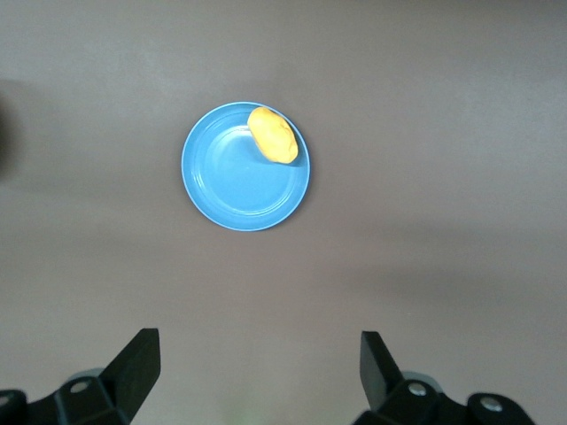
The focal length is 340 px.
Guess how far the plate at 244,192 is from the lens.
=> It's about 55.8 cm away.
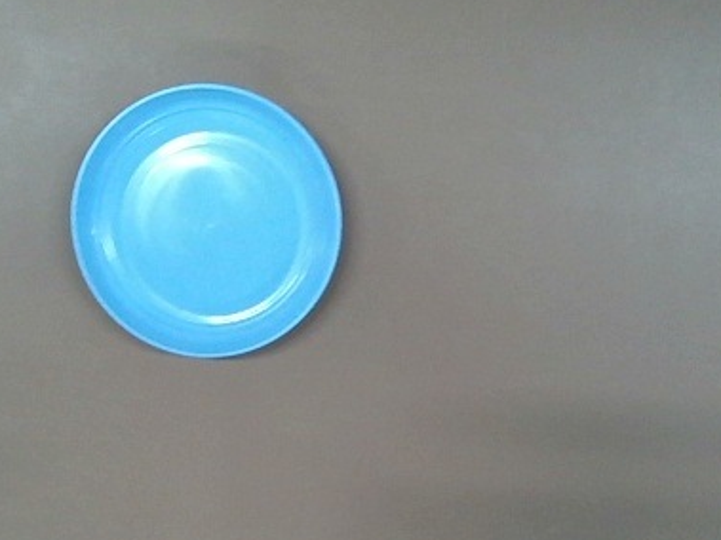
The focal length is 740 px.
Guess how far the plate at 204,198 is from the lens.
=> It's about 56.0 cm away.
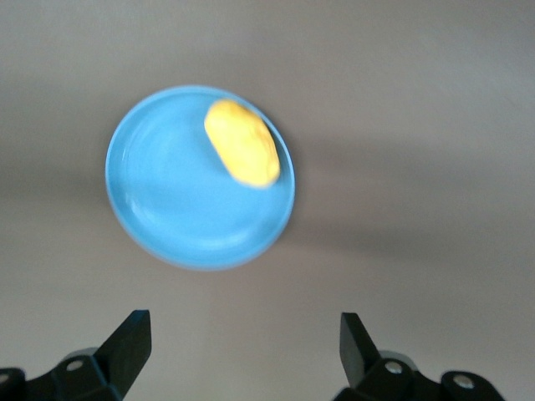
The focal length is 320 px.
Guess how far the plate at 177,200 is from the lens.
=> It's about 36.7 cm away.
